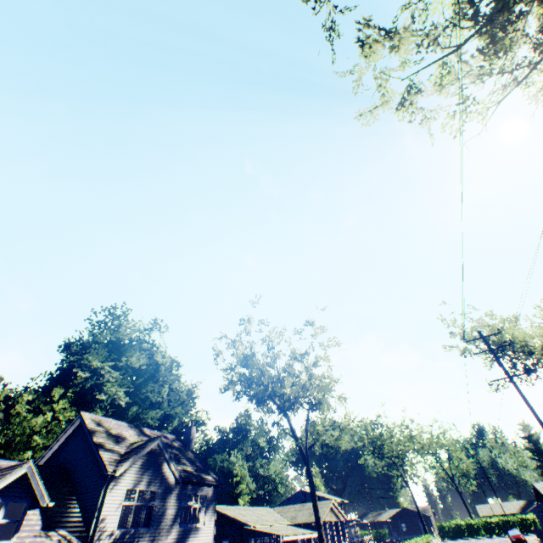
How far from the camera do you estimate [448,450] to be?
250 ft

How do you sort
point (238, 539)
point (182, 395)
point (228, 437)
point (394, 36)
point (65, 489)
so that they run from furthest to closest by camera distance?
point (228, 437)
point (182, 395)
point (238, 539)
point (65, 489)
point (394, 36)

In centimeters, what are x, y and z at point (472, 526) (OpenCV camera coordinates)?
(4564, 5799, 6175)

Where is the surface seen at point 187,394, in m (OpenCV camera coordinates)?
(-18.35, 26.64, 59.00)

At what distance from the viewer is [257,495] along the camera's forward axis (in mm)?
63812

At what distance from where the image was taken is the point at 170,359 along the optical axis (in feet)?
172

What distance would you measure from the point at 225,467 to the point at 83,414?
56978mm

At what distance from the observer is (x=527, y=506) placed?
2729 inches

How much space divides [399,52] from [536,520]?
3730 inches

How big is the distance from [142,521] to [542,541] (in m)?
59.5

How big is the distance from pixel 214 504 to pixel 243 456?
171 ft

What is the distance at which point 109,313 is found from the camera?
4631cm

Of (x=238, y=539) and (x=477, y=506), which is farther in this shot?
(x=477, y=506)

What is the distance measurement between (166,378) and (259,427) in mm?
40235

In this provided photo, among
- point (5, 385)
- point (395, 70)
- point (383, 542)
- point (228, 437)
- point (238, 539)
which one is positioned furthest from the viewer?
point (228, 437)

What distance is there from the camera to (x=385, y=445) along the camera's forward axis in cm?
5747

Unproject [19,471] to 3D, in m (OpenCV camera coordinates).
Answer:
(-11.87, 9.43, 12.81)

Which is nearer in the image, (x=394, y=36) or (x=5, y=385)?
(x=394, y=36)

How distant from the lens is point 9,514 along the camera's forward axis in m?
12.5

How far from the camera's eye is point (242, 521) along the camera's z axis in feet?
100

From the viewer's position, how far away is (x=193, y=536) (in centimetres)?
1948

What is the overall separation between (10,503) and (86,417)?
7973 millimetres

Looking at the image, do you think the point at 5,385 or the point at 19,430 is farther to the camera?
the point at 5,385
